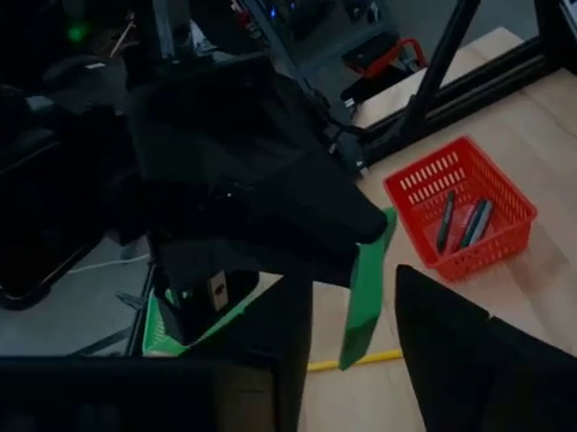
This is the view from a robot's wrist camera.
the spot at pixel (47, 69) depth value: 17.8 centimeters.
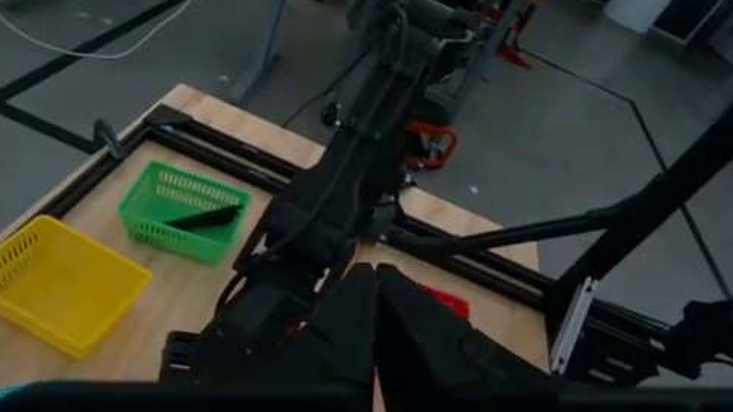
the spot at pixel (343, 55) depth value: 323.1 centimeters.
